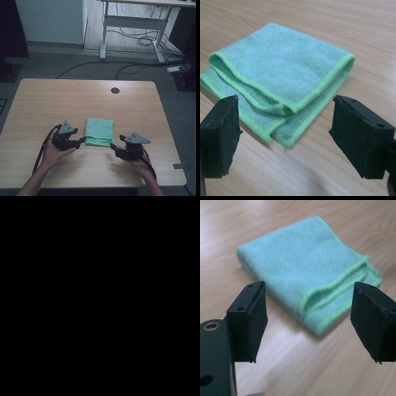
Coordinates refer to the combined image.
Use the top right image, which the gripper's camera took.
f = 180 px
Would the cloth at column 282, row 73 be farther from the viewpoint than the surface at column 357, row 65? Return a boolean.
false
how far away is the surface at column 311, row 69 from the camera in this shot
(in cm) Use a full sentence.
The image puts the surface at column 311, row 69 at a depth of 18.1cm.
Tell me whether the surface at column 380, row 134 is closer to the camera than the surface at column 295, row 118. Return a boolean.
true
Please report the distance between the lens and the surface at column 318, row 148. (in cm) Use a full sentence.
From the viewpoint of this photo, the surface at column 318, row 148 is 14.9cm away.
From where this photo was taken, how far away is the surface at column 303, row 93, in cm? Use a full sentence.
The surface at column 303, row 93 lies at roughly 16.1cm from the camera.
